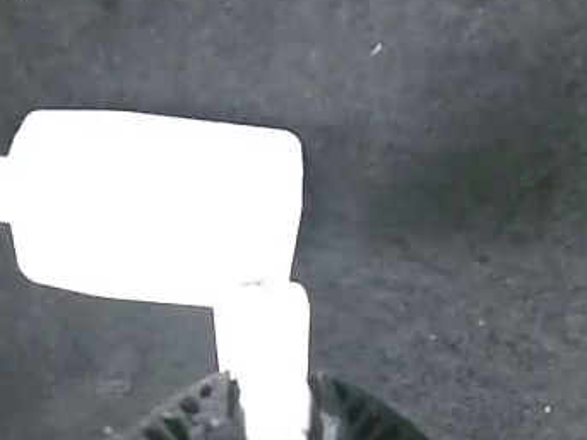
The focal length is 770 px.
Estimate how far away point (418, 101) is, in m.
0.135
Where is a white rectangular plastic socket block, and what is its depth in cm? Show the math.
Position in the image: (125, 204)
Endpoints: (124, 299), (144, 115)
Span in pixels = √((144 - 124)² + (299 - 115)²) = 185 px
True span ≈ 3.3 cm
Distance = focal length × true span / span in pixels = 770 × 3.3 / 185 = 13.7 cm
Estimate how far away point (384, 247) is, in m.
0.156
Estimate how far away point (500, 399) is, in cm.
18.5
